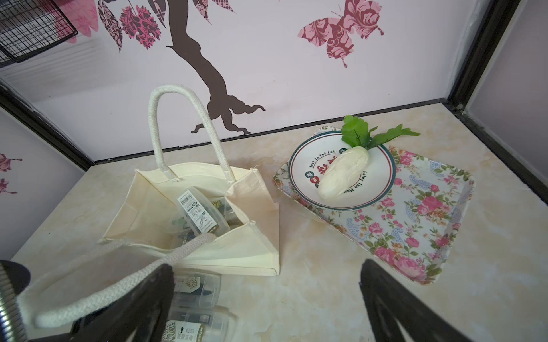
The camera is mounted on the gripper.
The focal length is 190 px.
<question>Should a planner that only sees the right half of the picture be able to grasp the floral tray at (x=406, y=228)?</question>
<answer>yes</answer>
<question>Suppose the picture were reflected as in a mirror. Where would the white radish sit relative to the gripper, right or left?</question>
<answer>left</answer>
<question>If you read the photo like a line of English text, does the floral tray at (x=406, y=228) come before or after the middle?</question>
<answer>after</answer>
